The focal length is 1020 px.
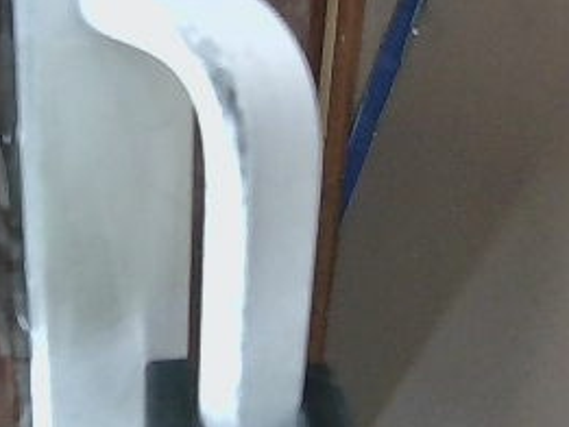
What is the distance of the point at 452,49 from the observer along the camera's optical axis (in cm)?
29.1

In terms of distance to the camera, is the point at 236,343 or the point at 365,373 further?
the point at 365,373

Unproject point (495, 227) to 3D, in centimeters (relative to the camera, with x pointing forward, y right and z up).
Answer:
(29.9, 5.9, -0.4)

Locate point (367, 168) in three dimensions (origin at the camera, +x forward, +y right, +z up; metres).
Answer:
(0.326, 0.026, 0.014)

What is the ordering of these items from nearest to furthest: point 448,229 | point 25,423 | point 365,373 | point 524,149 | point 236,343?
point 236,343 → point 25,423 → point 524,149 → point 448,229 → point 365,373

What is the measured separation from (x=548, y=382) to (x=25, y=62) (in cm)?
21.5

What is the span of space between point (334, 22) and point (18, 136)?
183 millimetres

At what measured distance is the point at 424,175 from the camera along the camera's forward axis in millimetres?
311

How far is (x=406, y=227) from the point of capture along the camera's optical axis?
0.322 meters

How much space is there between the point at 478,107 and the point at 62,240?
177 mm

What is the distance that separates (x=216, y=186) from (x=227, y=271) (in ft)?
0.036

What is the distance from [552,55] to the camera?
271 millimetres

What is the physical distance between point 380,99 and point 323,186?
34mm

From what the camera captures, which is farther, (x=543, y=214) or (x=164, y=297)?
(x=543, y=214)

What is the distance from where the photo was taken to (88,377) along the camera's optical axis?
0.494 feet

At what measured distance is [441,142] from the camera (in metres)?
0.303

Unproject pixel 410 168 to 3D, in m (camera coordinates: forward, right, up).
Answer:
(0.314, 0.038, 0.014)

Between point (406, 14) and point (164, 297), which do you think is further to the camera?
point (406, 14)

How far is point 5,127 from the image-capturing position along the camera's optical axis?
5.17 inches

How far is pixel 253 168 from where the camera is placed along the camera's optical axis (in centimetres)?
11.9

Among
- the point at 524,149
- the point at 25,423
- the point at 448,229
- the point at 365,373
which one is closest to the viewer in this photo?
the point at 25,423

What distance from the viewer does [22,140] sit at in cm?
13.1

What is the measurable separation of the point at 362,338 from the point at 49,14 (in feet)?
0.784
